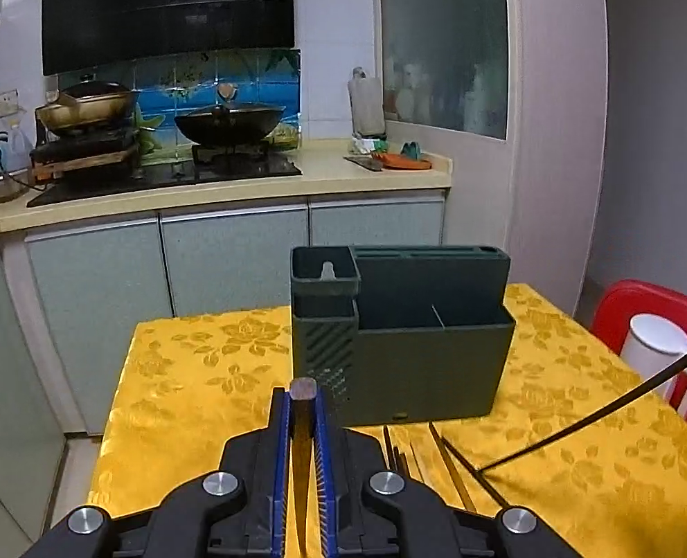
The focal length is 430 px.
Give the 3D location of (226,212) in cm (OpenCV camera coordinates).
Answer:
(-27.7, -16.1, 98.3)

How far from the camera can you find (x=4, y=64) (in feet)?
3.369

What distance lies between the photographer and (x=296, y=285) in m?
0.343

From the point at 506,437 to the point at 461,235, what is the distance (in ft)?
2.551

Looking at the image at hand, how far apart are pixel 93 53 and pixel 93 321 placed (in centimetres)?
85.7

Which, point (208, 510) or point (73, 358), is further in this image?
point (73, 358)

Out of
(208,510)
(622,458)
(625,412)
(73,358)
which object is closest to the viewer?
(208,510)

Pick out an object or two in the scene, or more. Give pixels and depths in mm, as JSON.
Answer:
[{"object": "stove", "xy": [165, 169], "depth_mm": 1125}, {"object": "utensil holder", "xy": [400, 336], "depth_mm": 367}, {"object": "kitchen worktop", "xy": [228, 191], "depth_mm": 966}, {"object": "counter", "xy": [15, 217], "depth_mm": 809}]

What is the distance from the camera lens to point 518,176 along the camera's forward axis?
2.844 feet

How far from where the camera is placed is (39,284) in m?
0.893

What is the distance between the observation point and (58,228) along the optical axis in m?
0.864

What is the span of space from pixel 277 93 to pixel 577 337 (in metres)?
1.275

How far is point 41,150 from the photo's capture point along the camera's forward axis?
88.9cm

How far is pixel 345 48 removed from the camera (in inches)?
56.17

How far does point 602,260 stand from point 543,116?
1707 mm

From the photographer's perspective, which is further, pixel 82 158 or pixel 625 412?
pixel 82 158

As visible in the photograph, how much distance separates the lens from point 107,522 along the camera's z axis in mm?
53

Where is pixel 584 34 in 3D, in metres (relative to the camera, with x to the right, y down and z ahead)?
(0.590, -0.578, 0.775)
